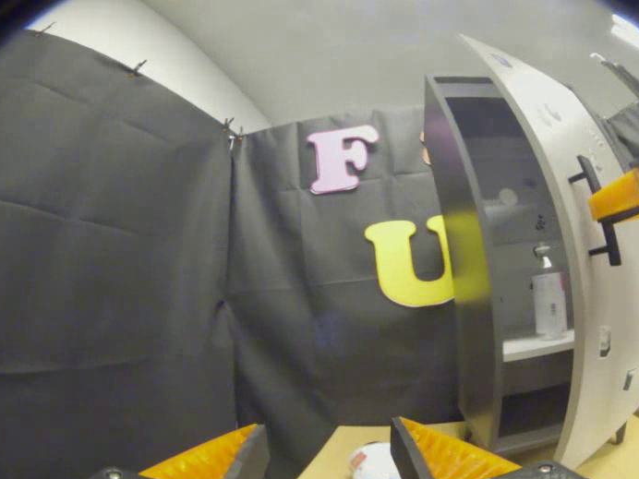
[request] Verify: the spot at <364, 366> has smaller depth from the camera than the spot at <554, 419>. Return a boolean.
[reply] False
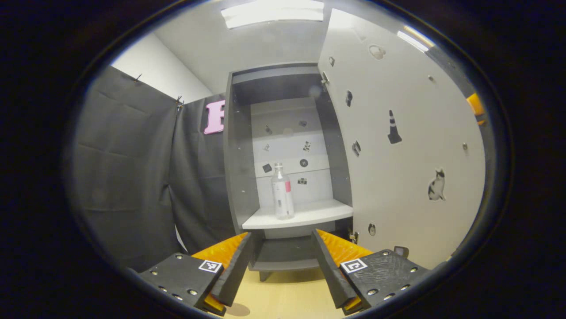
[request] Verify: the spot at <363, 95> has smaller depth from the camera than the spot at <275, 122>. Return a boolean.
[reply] True
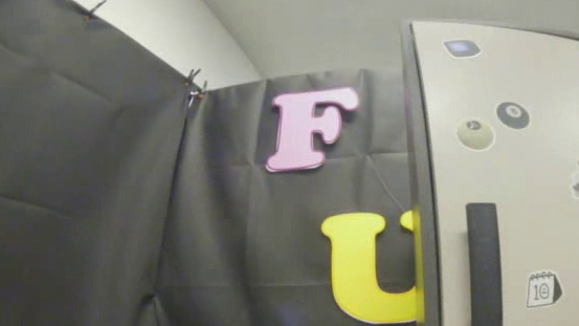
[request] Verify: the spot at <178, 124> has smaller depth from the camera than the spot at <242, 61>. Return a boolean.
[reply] True
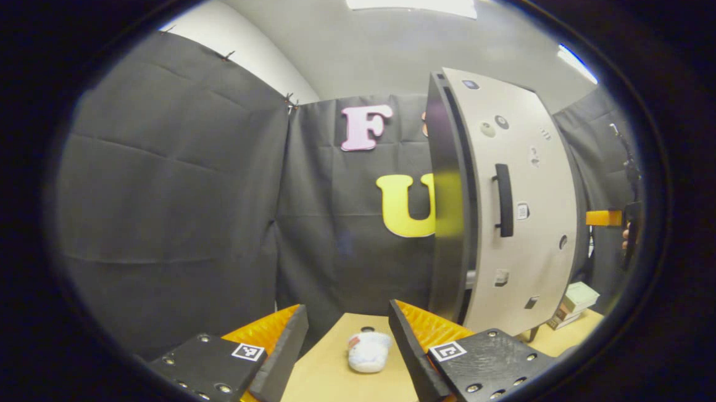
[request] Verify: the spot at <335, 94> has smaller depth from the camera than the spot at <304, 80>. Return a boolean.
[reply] False
